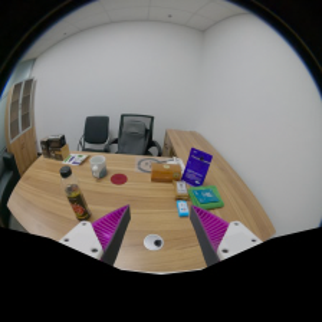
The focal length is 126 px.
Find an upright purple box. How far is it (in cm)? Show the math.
Position in the image: (197, 168)
Opposite edges: (185, 164), (206, 171)
Apparent span = √((206 − 185)² + (171 − 164)²) = 22 px
Real span ≈ 11.6 cm
Distance = focal length × real span ÷ apparent span = 126 × 11.6 ÷ 22 = 66.4 cm
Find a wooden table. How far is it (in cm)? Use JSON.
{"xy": [137, 202], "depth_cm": 52.5}
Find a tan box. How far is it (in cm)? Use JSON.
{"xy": [166, 170], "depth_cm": 63.3}
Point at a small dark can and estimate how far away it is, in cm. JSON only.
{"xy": [65, 170], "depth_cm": 29.1}
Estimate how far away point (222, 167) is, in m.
0.904
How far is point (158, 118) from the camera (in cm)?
185.4
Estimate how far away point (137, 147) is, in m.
1.415
